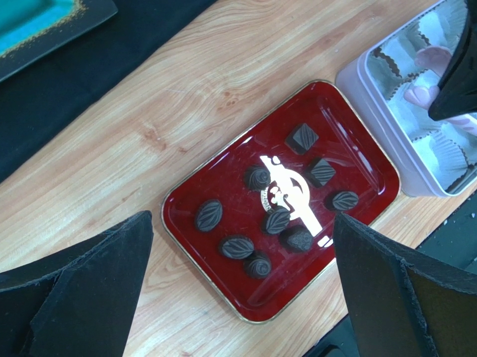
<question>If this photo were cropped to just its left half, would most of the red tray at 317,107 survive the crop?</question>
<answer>no</answer>
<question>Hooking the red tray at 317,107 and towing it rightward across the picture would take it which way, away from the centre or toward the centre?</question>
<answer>away from the centre</answer>
